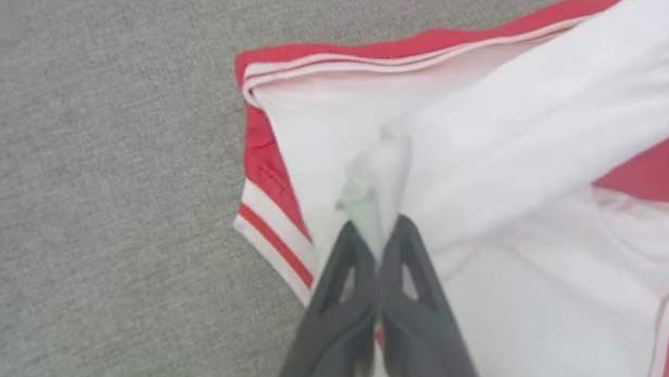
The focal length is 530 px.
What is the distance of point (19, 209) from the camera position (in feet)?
0.640

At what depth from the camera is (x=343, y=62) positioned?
0.679 feet

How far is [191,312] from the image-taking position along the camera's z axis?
0.182 meters

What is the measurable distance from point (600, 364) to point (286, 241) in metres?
0.115

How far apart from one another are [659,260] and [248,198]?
0.496ft

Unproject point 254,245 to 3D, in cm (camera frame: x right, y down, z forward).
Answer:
(-2.7, 2.0, 18.8)

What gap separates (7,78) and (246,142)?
0.097m

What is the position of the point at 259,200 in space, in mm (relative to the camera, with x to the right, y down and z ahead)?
(-26, 4, 191)

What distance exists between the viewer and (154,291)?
184 mm

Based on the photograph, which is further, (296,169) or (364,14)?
(364,14)

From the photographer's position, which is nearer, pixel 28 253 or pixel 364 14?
pixel 28 253

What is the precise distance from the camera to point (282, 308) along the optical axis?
18.2 centimetres

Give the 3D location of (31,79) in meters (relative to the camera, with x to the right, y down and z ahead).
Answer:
(-0.114, -0.042, 0.213)

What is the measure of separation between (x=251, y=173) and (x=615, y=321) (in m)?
0.139

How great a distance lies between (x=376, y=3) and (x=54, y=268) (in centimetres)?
15.6

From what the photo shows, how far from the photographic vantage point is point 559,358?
16.8cm

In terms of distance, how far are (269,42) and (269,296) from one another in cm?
10.0

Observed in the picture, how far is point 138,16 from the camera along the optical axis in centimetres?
22.2

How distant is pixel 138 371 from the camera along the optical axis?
17.6 cm

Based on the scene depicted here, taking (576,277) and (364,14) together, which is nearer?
(576,277)

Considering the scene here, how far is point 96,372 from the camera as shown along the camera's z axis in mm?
176
